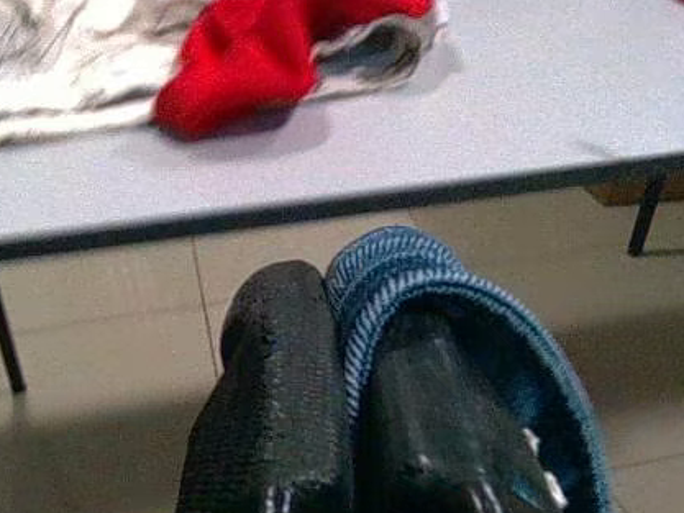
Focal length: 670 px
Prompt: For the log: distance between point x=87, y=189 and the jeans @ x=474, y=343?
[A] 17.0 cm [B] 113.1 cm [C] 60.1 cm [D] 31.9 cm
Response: [D]

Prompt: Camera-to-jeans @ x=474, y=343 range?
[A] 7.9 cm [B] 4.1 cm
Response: [A]

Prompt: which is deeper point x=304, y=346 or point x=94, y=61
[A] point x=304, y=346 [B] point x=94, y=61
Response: [B]

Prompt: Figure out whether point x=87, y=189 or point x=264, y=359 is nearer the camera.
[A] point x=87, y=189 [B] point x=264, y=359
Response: [B]

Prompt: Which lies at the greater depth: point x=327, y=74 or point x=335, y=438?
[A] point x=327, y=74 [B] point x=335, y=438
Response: [A]

